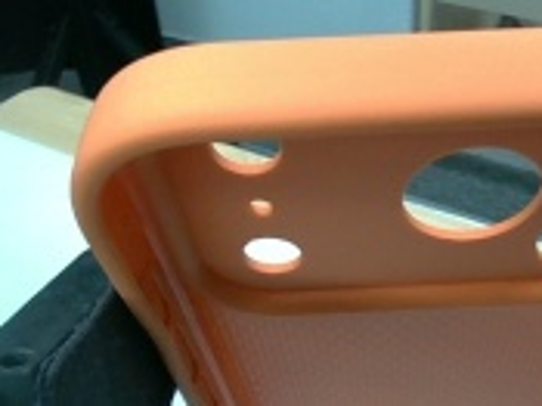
Query: What depth does the camera see the point at 88,54 at? Answer in mm. Roughly is fine.
Result: 1713 mm.
Query: Camera distance of the case seen at 463,364? Answer in mm. Roughly is fine.
Result: 91 mm.
Query: what depth is the point at 447,57 at
Answer in mm. Roughly is fine.
Result: 56 mm.
Query: In three-dimensional space, how far apart are the point at 233,206 and the case seen at 463,364? Answer in mm. Roughly is fine.
Result: 42 mm.
